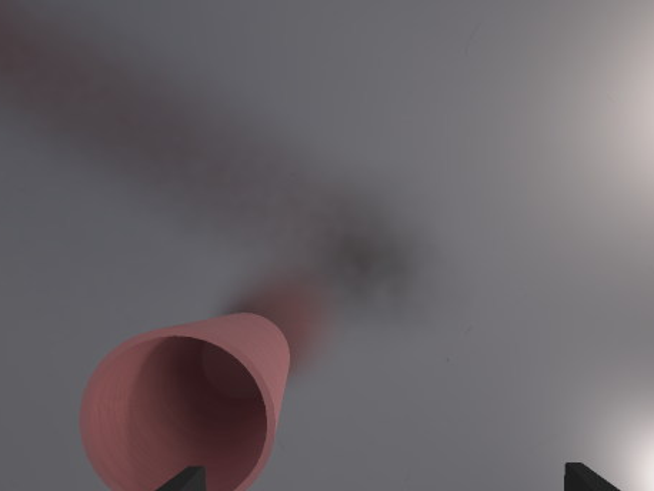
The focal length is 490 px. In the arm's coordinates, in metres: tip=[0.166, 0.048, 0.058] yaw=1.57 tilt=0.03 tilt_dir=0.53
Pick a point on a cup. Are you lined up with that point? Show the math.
Cup: at (187, 406)
Going straight down, the gripper lands at: (380, 343)
Offset right in the picture ≈ -0.094 m
Offset up in the picture ≈ -0.023 m
Picture right, in the arm's axes = (cos(yaw), sin(yaw)) = (cos(1.57), sin(1.57)) = (0.001, 1.000)
Picture up, in the arm's axes = (-sin(yaw), cos(yaw)) = (-1.000, 0.001)
Move = offset right × picture right + offset up × picture up = -0.094 × (0.001, 1.000) + (-0.023) × (-1.000, 0.001) = (0.023, -0.094) m
Target = tip + move = (0.166, 0.048) + (0.023, -0.094) = (0.189, -0.046) m
Length of the move = √(0.023² + (-0.094)²) = 0.097 m
Lined up (within 0.02 m)? 0.097 ≥ 0.02, so no
